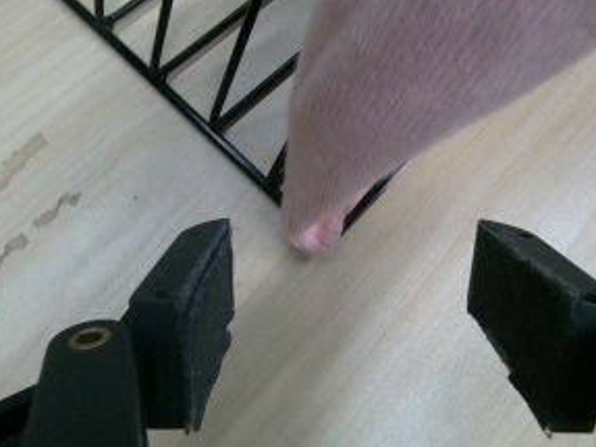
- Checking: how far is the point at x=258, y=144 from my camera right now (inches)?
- 7.1 in
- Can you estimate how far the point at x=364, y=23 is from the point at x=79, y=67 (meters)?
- 0.149 m
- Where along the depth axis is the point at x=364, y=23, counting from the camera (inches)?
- 2.9 in
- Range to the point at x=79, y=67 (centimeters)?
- 18.3 cm
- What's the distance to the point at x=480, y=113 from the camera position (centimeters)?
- 8.0 cm
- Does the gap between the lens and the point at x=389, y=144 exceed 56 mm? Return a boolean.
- true
